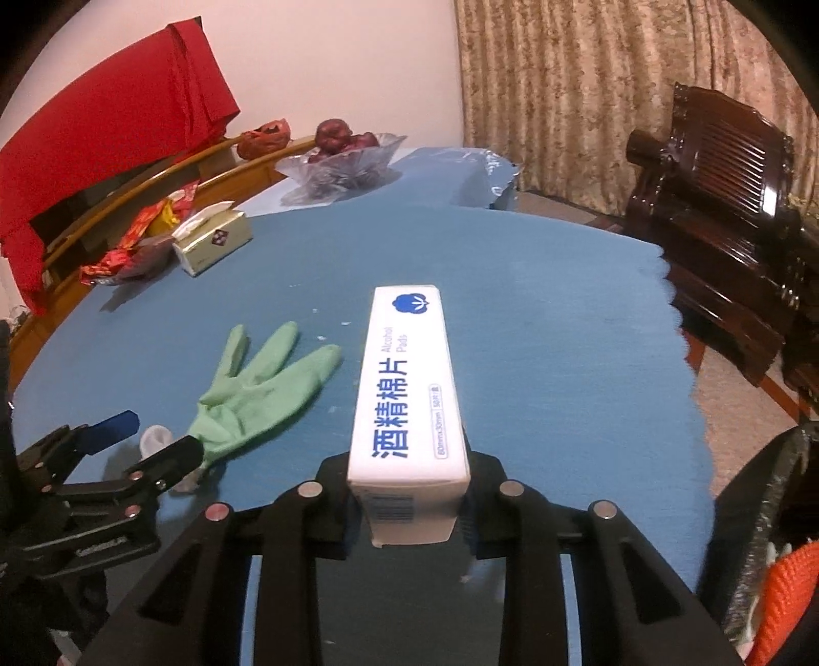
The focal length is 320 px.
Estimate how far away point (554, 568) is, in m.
0.047
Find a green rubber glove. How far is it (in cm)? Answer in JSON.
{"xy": [243, 406], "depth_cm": 18.9}
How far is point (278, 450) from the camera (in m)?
0.175
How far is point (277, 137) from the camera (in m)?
1.031
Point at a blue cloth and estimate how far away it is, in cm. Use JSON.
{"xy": [576, 380], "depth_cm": 18.4}
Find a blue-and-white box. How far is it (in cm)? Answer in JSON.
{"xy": [408, 475], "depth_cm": 7.7}
